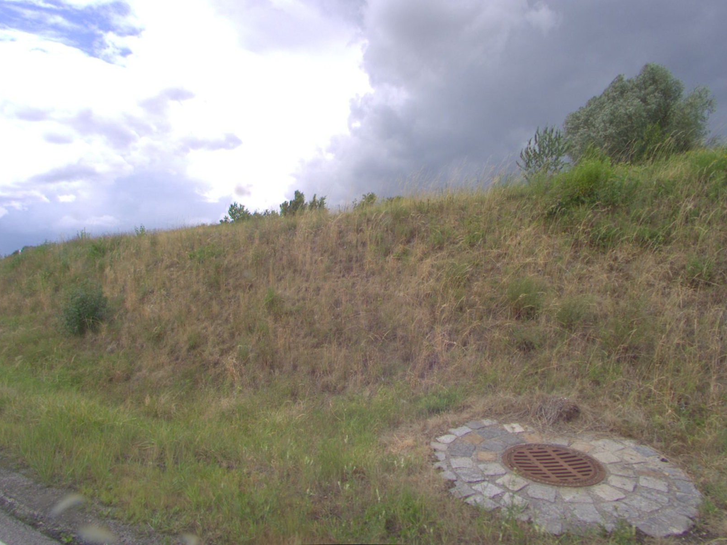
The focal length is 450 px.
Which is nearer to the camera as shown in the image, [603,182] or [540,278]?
[540,278]

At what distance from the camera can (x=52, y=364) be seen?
9127 millimetres

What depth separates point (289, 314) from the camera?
27.5 feet

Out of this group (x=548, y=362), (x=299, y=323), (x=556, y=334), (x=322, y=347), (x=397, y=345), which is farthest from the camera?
(x=299, y=323)

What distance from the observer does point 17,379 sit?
7.81 meters

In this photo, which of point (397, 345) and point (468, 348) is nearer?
point (468, 348)

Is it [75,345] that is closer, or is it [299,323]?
[299,323]

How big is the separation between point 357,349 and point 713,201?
6.12 m

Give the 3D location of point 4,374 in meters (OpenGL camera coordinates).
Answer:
(-6.38, -1.74, -7.75)

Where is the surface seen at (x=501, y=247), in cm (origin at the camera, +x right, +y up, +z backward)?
(251, 44, -821)

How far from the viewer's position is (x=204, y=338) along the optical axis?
28.4 feet

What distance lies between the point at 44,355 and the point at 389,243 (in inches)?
309

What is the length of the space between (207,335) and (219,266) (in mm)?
2690

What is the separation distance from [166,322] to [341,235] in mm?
4300

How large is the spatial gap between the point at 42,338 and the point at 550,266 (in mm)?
11345

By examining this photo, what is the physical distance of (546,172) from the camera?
10.1 meters

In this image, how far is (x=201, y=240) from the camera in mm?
13537

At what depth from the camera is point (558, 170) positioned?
928 centimetres

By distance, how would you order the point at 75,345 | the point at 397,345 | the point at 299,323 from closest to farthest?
the point at 397,345
the point at 299,323
the point at 75,345

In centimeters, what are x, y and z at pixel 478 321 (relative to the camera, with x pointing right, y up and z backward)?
(168, -69, -656)

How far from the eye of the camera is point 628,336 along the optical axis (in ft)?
17.5

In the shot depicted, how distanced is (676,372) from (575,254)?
9.24 ft

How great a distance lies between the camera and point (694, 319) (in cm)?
555
